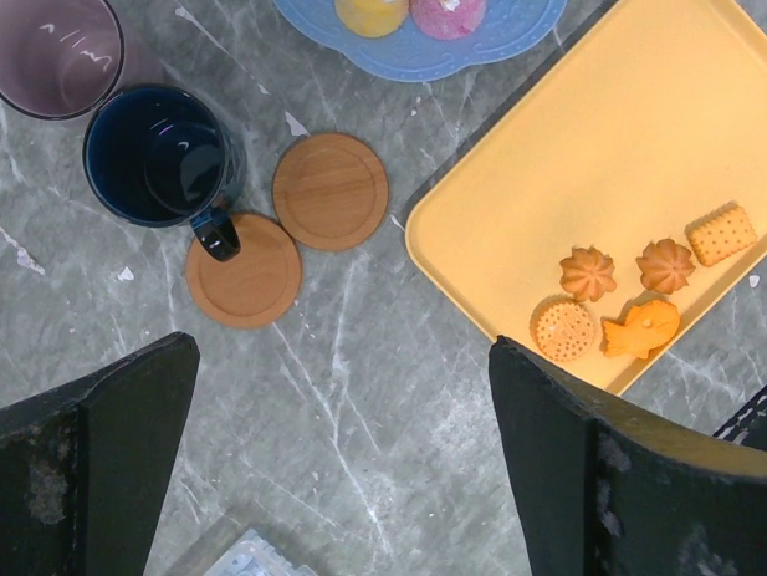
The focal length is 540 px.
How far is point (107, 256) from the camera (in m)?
0.424
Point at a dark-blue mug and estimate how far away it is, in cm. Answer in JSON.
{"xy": [159, 152], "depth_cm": 41.0}
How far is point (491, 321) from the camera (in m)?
0.429
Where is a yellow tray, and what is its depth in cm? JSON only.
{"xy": [675, 122], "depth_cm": 41.6}
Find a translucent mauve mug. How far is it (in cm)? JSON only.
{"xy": [61, 54], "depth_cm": 39.0}
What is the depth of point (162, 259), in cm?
42.4
